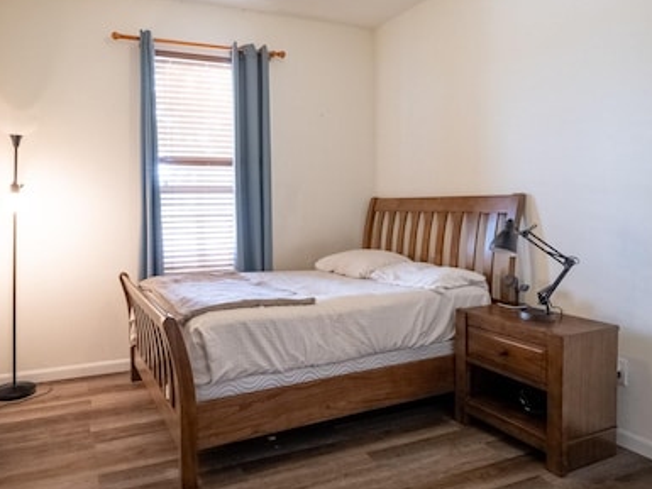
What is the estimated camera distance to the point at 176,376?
75.2 inches

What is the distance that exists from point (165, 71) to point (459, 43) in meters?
2.20

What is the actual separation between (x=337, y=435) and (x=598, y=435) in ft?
4.02

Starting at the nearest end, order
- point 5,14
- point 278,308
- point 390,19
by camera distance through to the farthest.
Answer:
point 278,308, point 5,14, point 390,19

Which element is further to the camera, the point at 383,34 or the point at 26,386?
the point at 383,34

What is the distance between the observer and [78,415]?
2598mm

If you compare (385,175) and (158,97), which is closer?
(158,97)

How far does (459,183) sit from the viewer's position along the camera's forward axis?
3455mm

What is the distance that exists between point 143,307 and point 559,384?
2110 mm

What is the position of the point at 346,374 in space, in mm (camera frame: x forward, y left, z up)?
(2435, -79, -652)

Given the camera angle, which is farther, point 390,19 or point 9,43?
point 390,19

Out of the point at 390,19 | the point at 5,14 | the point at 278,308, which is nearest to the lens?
the point at 278,308

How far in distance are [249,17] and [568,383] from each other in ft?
10.8

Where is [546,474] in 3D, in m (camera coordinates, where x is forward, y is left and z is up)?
(2.32, -0.96, -1.02)

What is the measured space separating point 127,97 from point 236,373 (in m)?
2.28

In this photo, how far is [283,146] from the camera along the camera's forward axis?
382cm

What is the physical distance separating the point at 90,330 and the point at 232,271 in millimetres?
1114

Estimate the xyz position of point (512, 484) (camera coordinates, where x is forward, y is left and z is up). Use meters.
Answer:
(2.22, -0.78, -1.03)

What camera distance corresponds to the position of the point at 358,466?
89.7 inches

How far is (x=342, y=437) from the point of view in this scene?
2.55 m

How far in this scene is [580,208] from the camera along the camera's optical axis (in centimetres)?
272

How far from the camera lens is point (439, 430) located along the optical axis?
269cm

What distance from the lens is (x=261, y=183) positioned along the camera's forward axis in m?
3.60
